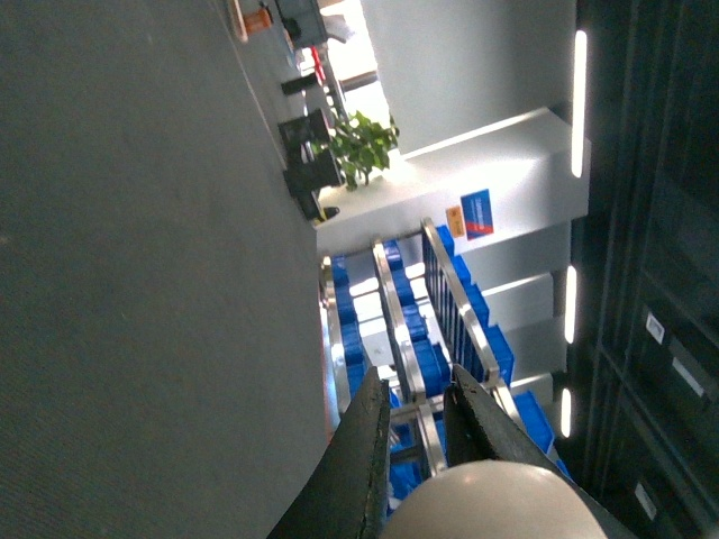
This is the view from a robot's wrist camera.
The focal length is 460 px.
Input: Looking at this photo, what's the depth of pixel (187, 502)?
Output: 0.359 metres.
Input: Quick check: how far is pixel (24, 87) from pixel (365, 440)?
Output: 0.372 metres.
Input: Is the distance from the camera to pixel (91, 501) greater than the distance to pixel (146, 422)?
Output: No.
Input: Looking at this photo, what's the depth of pixel (24, 87)?
Output: 0.310 metres.
Input: Length of the straight line joining pixel (91, 501) and pixel (146, 422)?
Output: 0.076 metres.
